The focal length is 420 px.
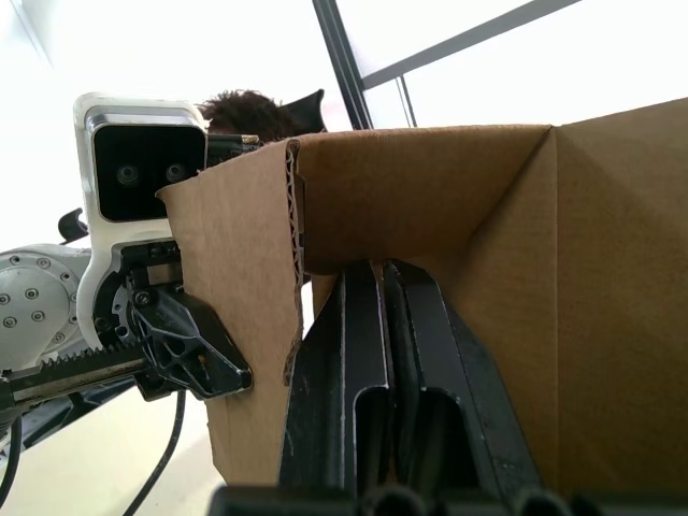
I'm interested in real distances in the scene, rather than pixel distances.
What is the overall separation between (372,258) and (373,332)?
35 millimetres

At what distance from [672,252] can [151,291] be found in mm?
151

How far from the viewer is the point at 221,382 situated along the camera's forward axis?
11.7 cm

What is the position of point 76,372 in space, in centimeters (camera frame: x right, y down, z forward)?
(-9.8, 4.3, 15.6)

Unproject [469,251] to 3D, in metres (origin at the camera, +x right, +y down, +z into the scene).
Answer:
(0.033, -0.002, 0.108)

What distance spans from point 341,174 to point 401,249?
0.029 meters

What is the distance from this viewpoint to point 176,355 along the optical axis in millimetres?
133

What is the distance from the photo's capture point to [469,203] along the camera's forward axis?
96 mm

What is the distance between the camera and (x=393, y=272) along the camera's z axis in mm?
84

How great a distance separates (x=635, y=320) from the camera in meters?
0.086

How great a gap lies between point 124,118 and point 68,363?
3.65 inches

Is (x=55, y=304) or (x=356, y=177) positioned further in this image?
(x=55, y=304)

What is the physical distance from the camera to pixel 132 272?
0.153m

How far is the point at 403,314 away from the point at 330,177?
2.8cm

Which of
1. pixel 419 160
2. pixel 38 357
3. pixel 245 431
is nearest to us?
pixel 419 160

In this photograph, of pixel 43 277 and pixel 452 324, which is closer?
pixel 452 324

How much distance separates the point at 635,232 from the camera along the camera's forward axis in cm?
8.4

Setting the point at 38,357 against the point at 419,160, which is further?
the point at 38,357

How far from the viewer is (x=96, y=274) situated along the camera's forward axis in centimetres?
15.7

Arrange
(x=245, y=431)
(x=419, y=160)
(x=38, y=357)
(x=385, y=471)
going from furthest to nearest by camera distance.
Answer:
(x=38, y=357) → (x=245, y=431) → (x=419, y=160) → (x=385, y=471)

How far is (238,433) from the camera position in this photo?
0.431 feet

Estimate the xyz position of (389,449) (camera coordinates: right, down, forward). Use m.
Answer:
(0.007, 0.029, 0.063)

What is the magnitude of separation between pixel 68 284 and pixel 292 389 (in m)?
0.202
